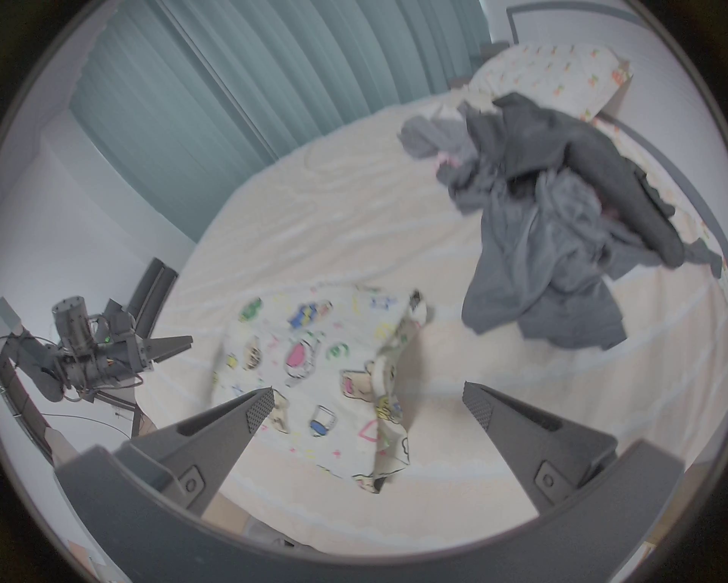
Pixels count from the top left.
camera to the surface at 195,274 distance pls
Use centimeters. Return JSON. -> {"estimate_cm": 65.1}
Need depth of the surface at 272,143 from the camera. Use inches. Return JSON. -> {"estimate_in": 45.5}
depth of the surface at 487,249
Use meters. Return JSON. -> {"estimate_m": 0.182}
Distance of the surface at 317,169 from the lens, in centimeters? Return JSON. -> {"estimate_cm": 59.3}
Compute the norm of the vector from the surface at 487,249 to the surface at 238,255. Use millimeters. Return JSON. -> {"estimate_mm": 599}
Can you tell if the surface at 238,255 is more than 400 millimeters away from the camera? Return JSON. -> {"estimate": true}
